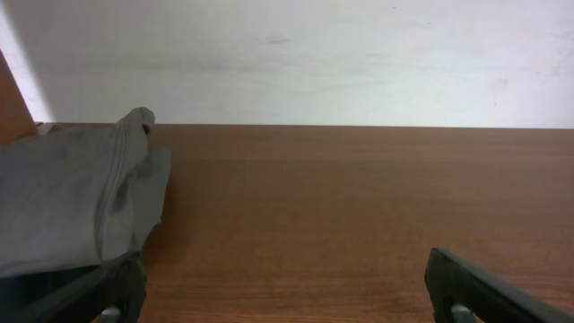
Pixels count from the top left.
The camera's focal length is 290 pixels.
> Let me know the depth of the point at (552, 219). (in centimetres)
37.0 cm.
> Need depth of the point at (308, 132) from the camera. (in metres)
0.598 m.
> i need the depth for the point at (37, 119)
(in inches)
25.2 in.
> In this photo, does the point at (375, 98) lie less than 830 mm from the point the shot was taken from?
Yes.
